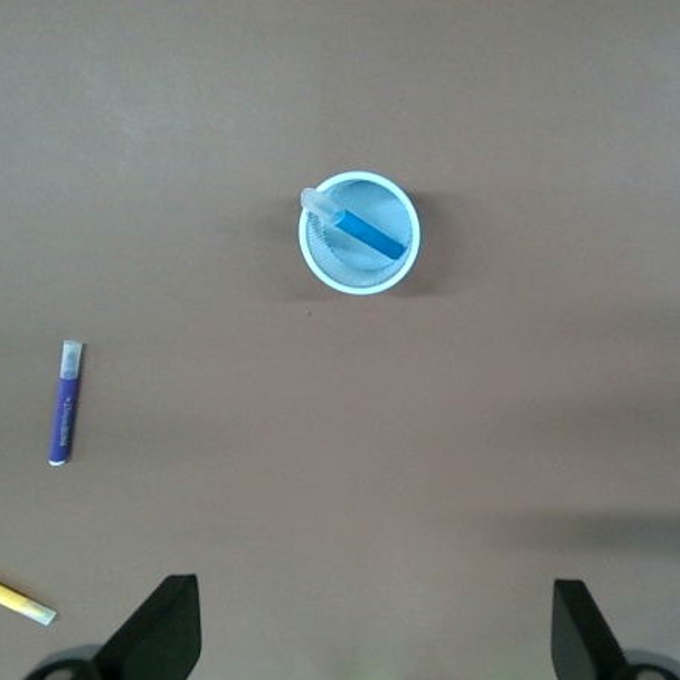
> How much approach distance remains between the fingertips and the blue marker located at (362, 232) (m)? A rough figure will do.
0.33 meters
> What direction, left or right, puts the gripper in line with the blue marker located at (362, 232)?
Left
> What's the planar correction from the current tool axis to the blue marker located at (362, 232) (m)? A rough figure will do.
Left 0.03 meters, up 0.14 meters
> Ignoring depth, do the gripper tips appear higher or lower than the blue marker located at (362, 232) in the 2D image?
Lower
